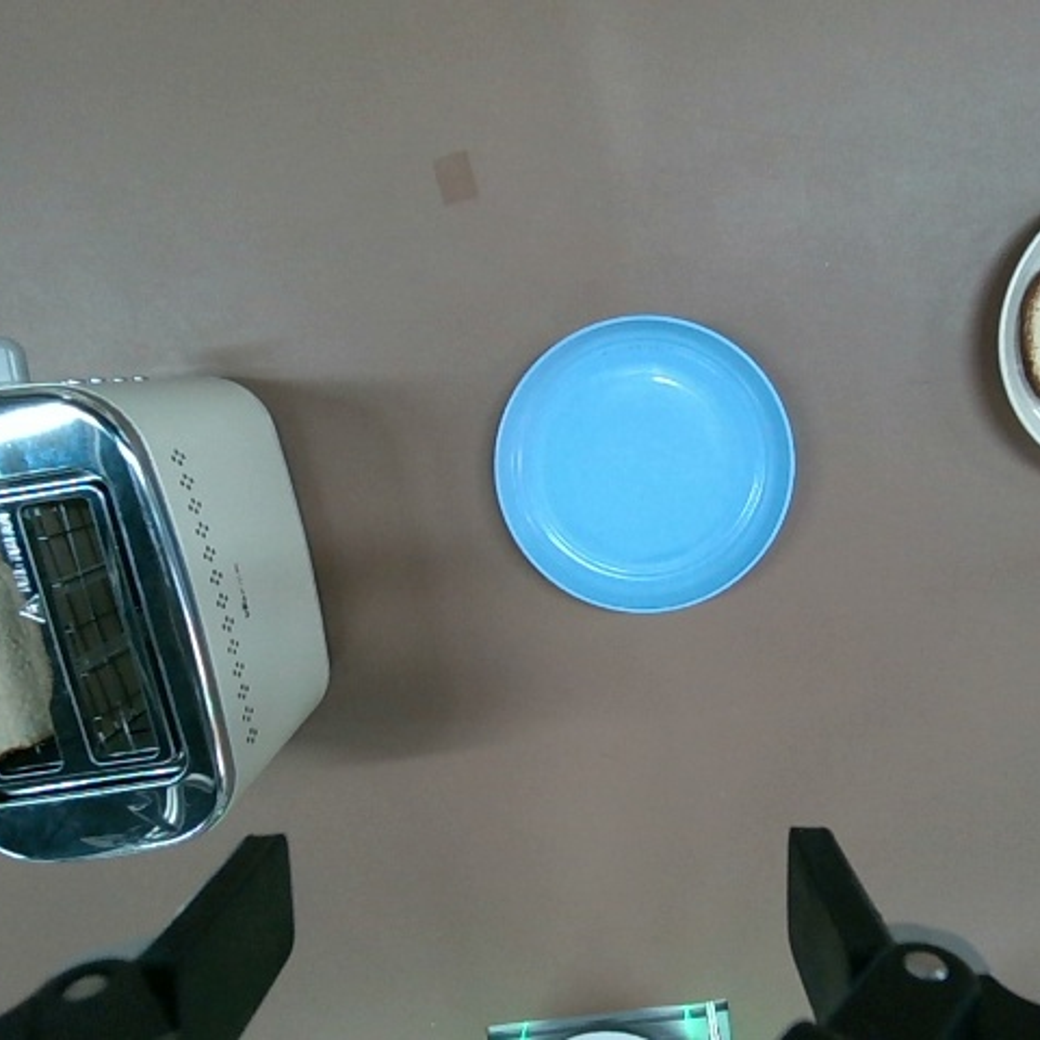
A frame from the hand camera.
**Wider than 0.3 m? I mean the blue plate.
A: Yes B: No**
B

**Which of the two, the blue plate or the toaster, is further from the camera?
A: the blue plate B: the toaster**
A

